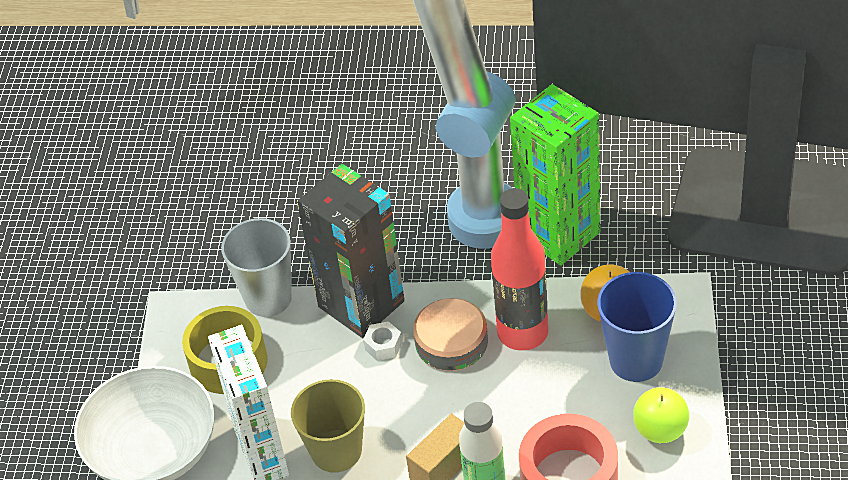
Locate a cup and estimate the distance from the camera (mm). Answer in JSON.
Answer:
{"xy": [636, 312], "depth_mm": 2062}

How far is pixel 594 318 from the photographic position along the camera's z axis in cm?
209.6

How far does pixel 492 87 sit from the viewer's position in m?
2.071

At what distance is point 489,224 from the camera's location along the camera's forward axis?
7.168 ft

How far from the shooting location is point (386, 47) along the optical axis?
244.9 centimetres

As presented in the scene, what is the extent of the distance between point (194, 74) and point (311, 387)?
0.623 meters

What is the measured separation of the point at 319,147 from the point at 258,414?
0.525 m

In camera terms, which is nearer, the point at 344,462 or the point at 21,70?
the point at 344,462

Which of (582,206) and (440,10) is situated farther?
(582,206)

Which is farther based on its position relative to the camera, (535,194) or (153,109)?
(153,109)

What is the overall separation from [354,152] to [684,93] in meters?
0.459

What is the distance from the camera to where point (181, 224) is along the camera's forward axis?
2.272 m

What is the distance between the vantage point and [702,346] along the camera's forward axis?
2.082m

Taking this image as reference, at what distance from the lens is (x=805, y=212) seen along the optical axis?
7.183ft

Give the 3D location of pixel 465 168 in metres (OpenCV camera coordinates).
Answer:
(0.049, -0.084, 2.129)

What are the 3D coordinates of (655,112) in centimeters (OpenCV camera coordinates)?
(27.1, -14.9, 212.7)

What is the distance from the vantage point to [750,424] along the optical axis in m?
2.011

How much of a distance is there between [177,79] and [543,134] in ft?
2.054
